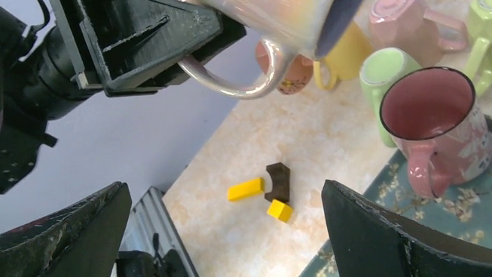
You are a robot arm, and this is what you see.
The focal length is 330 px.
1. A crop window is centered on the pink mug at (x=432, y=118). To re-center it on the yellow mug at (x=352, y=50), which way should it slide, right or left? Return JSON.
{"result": "left"}
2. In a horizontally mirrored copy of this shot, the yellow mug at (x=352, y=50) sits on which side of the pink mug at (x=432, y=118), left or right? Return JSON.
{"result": "right"}
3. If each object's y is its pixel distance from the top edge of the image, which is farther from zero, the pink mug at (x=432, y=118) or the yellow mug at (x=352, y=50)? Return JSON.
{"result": "the pink mug"}
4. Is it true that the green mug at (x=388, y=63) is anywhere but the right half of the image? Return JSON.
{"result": "no"}
